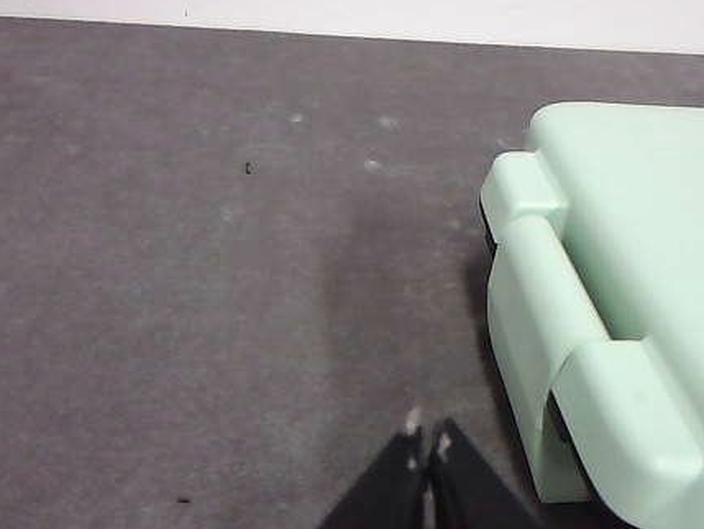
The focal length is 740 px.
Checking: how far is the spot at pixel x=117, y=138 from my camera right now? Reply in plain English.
The camera sees the spot at pixel x=117, y=138 at a depth of 48.3cm.
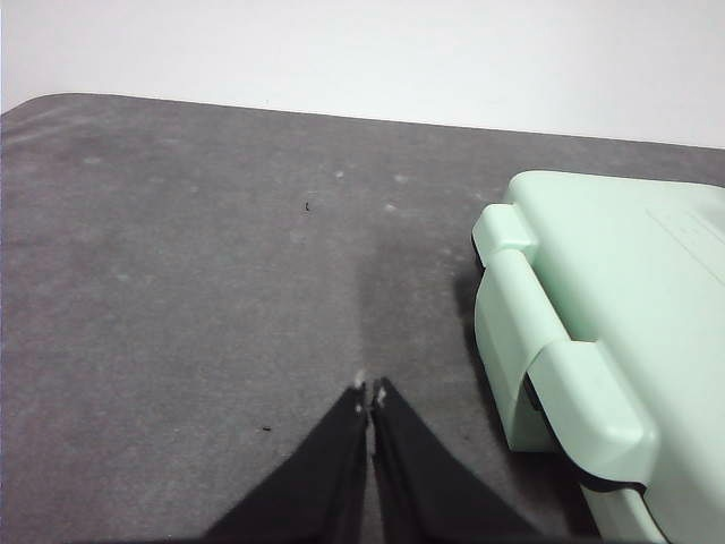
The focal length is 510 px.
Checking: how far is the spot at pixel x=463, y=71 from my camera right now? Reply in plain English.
The camera sees the spot at pixel x=463, y=71 at a depth of 67.0cm.
